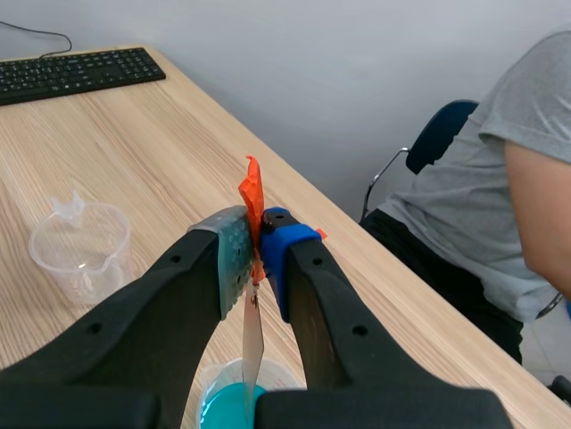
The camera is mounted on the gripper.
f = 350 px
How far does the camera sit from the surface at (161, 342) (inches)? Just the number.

3.0

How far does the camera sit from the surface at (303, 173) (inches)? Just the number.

43.1

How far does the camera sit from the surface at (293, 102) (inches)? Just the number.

36.2

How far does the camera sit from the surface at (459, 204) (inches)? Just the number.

27.3

